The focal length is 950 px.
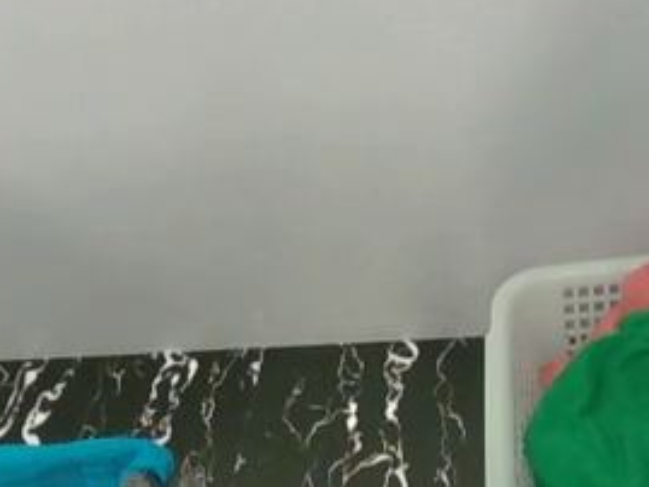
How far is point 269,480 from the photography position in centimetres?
77.0

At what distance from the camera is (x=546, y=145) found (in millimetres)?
702

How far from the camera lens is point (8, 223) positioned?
2.668 feet

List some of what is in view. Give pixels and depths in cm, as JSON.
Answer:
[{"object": "white lattice basket", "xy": [507, 435], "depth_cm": 63.5}]

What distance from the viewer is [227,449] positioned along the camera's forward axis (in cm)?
80.3

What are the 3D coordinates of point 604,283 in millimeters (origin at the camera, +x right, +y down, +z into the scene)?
(201, 31, 728)

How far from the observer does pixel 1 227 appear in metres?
0.82

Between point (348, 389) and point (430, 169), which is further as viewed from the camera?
point (348, 389)

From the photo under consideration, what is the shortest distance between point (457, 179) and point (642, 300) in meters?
0.15

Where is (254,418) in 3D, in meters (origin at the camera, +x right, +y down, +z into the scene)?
(-0.061, 0.154, 0.823)

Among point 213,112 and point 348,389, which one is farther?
point 348,389

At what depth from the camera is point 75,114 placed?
2.370ft

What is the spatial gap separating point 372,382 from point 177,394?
183 mm

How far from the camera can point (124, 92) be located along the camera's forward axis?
704mm

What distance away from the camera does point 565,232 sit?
0.75m

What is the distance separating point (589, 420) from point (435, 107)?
0.776ft

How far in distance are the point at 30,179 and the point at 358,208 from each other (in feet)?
0.89
